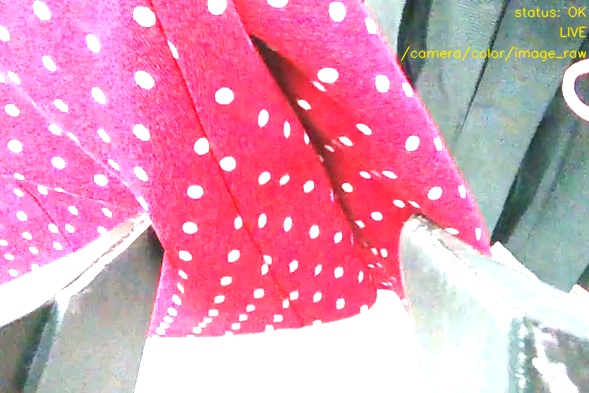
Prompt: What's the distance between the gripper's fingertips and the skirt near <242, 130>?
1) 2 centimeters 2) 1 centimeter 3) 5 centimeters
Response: 3) 5 centimeters

